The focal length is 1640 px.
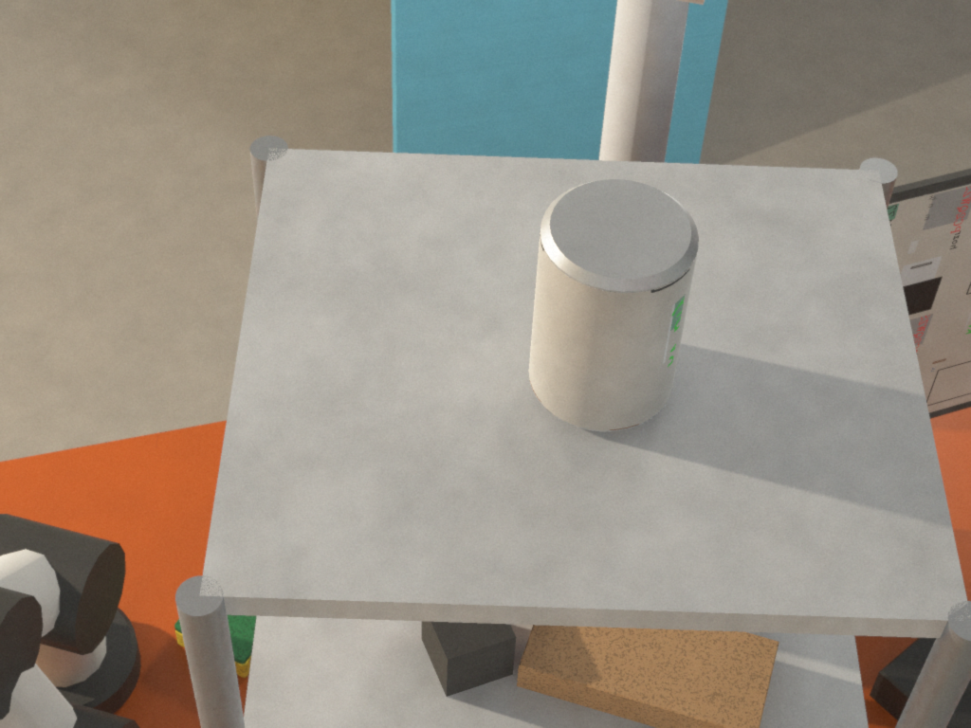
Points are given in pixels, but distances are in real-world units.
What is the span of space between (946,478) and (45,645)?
84.4cm

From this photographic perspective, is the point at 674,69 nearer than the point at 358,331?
No

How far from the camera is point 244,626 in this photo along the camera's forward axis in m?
1.401

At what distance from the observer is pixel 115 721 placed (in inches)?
48.28

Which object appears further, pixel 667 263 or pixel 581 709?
pixel 581 709

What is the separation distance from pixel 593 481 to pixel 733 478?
0.228 feet

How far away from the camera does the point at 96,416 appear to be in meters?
2.718

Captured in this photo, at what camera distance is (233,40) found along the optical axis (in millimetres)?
3376

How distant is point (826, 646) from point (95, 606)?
0.594m

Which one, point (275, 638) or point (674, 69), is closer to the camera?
point (275, 638)

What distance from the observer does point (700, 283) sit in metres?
0.892

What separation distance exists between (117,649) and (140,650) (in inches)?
1.67

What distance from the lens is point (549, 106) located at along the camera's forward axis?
292.5 centimetres

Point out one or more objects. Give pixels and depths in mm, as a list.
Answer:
- block (468, 653): 913 mm

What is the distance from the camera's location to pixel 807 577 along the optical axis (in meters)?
0.769

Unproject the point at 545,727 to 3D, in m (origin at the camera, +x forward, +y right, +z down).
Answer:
(0.930, 0.034, 0.206)

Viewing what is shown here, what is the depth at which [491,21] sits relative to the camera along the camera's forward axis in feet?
9.009

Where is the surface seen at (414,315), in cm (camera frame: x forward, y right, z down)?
(87.0, -3.8, -2.6)
